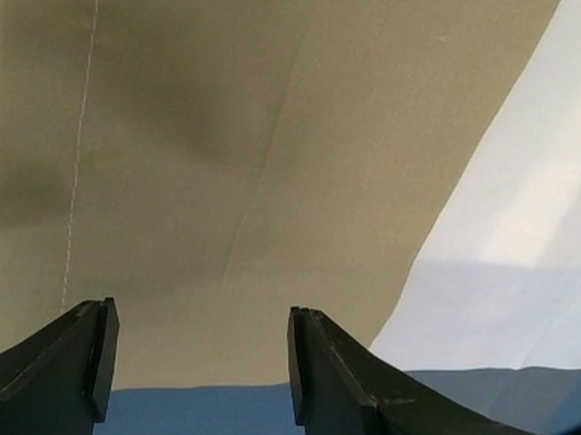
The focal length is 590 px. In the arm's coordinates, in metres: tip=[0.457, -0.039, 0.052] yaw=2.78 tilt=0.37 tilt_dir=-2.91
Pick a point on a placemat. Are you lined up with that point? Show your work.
Placemat: at (237, 96)
Where the gripper would land: (167, 237)
Error right in the image ≈ 0.020 m
Error up in the image ≈ 0.042 m
Image right, in the arm's axes = (cos(yaw), sin(yaw)) = (cos(2.78), sin(2.78)) = (-0.935, 0.354)
Image up, in the arm's axes = (-sin(yaw), cos(yaw)) = (-0.354, -0.935)
Move = error right · image right + error up · image up = 0.020 · (-0.935, 0.354) + 0.042 · (-0.354, -0.935) = (-0.034, -0.032) m
Goal = tip + move = (0.457, -0.039) + (-0.034, -0.032) = (0.423, -0.071) m
Length of the move = √((-0.034)² + (-0.032)²) = 0.047 m
Lined up (within 0.02 m)? 0.047 ≥ 0.02, so no
